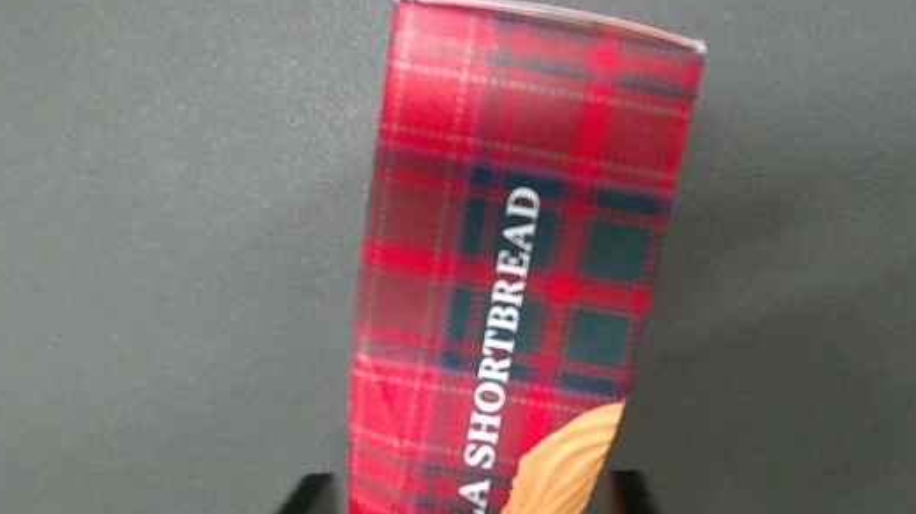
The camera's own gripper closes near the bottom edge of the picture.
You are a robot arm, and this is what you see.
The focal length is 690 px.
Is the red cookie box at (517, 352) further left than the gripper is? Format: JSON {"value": false}
